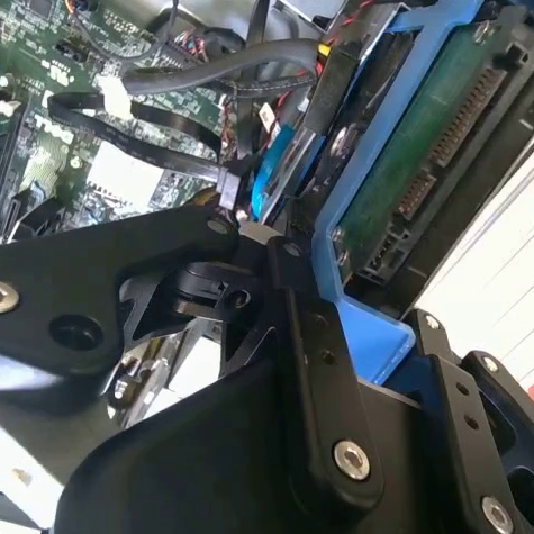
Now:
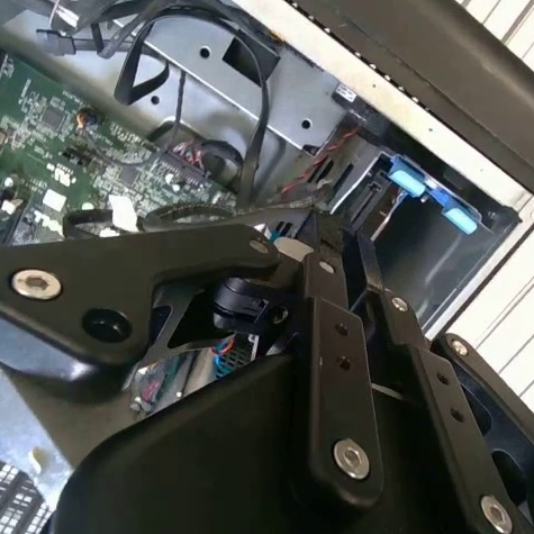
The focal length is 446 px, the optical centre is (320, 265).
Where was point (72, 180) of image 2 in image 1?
[70, 79]
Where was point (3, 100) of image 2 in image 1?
out of view
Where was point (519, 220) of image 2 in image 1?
out of view
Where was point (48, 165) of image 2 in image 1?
[43, 62]
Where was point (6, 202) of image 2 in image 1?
[2, 103]
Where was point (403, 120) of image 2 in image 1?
out of view
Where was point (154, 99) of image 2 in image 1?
out of view
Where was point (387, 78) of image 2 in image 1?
out of view
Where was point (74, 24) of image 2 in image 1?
out of view
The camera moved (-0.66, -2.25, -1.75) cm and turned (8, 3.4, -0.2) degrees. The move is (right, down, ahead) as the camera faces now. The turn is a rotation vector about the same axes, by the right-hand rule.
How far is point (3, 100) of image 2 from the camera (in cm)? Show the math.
In image 1: out of view, so can't triangulate
Depth ≈ 29.1 cm
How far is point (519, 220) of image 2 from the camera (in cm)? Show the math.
In image 1: out of view, so can't triangulate
Depth ≈ 19.4 cm
